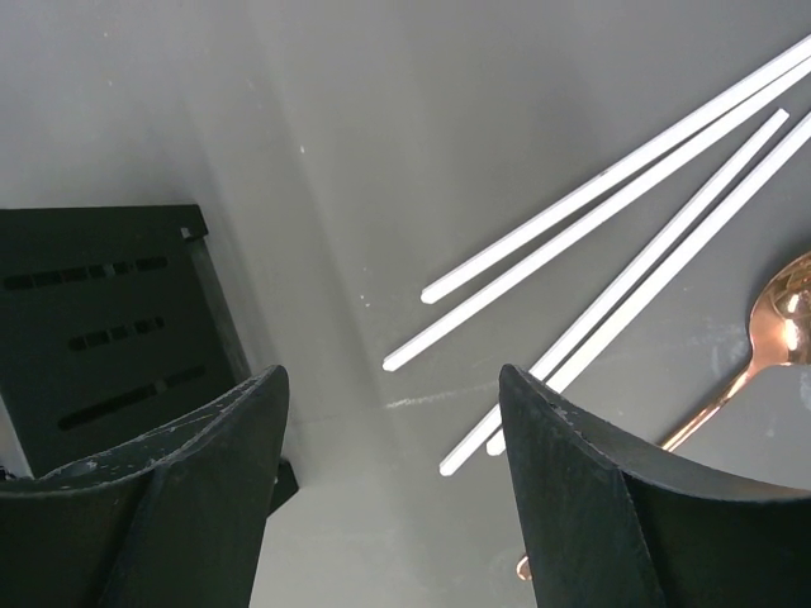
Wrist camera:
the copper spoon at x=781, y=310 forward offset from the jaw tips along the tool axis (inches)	1
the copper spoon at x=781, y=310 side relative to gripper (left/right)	right
